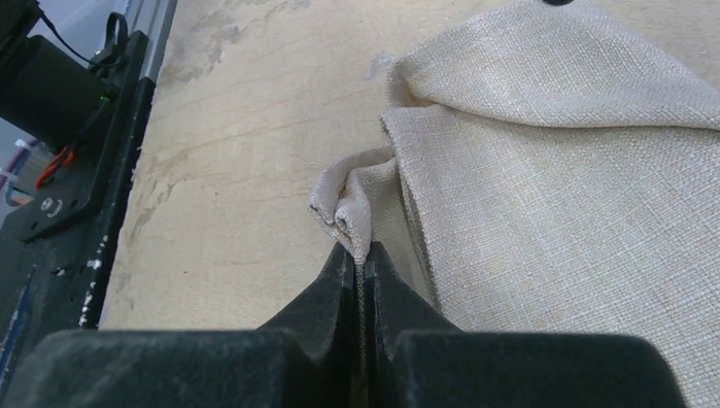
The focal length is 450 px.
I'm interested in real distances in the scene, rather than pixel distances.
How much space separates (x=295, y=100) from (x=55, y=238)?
0.187 m

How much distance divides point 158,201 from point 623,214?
0.236m

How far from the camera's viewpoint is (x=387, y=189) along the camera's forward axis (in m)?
0.154

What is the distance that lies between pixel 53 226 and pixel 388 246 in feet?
0.815

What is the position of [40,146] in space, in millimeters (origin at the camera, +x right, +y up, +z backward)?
(-270, 48, -378)

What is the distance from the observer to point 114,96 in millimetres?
337

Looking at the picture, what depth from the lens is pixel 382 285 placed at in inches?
4.03

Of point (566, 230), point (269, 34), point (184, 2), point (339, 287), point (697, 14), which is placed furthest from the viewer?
point (184, 2)

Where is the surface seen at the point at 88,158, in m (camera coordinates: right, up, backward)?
(-0.187, 0.031, -0.307)

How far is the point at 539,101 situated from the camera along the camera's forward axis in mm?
139

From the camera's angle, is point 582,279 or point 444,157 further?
point 444,157

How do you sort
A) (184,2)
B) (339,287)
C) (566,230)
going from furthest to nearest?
(184,2) → (566,230) → (339,287)

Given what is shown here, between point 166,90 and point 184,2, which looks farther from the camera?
point 184,2

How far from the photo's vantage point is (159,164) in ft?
0.924

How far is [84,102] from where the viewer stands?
31.9 cm

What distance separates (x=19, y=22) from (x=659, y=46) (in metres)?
0.352

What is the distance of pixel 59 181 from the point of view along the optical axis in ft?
1.031

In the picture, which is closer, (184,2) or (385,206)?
(385,206)

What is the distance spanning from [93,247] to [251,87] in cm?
13.5

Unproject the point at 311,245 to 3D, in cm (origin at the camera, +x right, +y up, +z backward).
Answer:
(-2.0, -1.7, -18.5)

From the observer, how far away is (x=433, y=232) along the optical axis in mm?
142

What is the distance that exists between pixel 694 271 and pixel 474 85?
0.084m

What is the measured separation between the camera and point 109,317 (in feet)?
0.754
